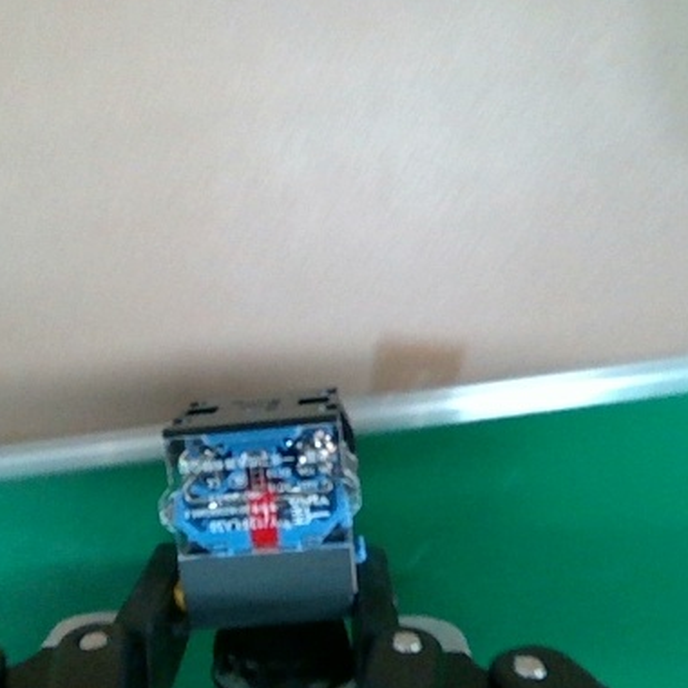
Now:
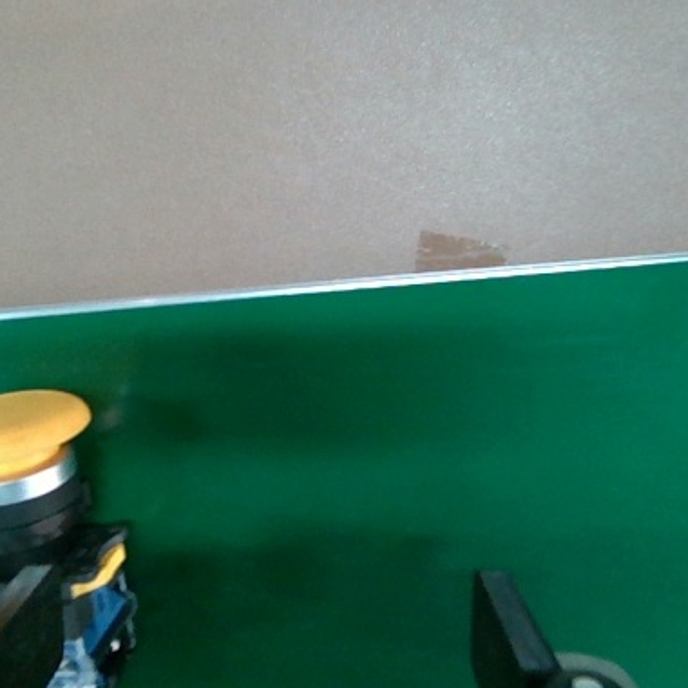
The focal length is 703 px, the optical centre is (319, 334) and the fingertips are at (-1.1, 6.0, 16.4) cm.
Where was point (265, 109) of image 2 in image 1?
[214, 221]
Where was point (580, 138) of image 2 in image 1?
[527, 242]
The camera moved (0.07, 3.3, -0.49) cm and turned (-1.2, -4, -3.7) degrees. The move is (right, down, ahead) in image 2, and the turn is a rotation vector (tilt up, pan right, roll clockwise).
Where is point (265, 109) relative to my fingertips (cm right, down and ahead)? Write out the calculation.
In image 1: (214, 221)
Lens distortion: small
Without the rotation = (214, 221) rotated by (1.2, 4, 3.7) degrees = (271, 202)
Parallax in y = 202 - 109 = 93 px
Pixels from centre = 202 - 334 = -132 px
Depth = (focal length × move down - pixels from centre × move ahead) / parallax = (703 × 3.3 - (-132) × (-0.49)) / 93 = (2319.9 - 64.68) / 93 = 2255.22 / 93 = 24.2 cm
Right of the camera = (x - centre x) × depth / focal length = (265 - 319) × 24.2 / 703 = -1.9 cm
Down from the camera = (y - centre y) × depth / focal length = (109 - 334) × 24.2 / 703 = -7.7 cm
From the fingertips = (right, down, depth) - fingertips = (-1.9, -7.7, 24.2) - (-1.1, 6.0, 16.4) = (-0.8, -13.7, 7.8) cm
Is that point where the fingertips would close? no
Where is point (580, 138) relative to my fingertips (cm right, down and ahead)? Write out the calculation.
In image 1: (527, 242)
Lens distortion: small
Without the rotation = (527, 242) rotated by (1.2, 4, 3.7) degrees = (588, 240)
Parallax in y = 240 - 138 = 102 px
Pixels from centre = 240 - 334 = -94 px
Depth = (focal length × move down - pixels from centre × move ahead) / parallax = (703 × 3.3 - (-94) × (-0.49)) / 102 = (2319.9 - 46.06) / 102 = 2273.84 / 102 = 22.3 cm
Right of the camera = (x - centre x) × depth / focal length = (580 - 319) × 22.3 / 703 = 8.3 cm
Down from the camera = (y - centre y) × depth / focal length = (138 - 334) × 22.3 / 703 = -6.2 cm
From the fingertips = (right, down, depth) - fingertips = (8.3, -6.2, 22.3) - (-1.1, 6.0, 16.4) = (9.4, -12.2, 5.9) cm
Is that point where the fingertips would close? no
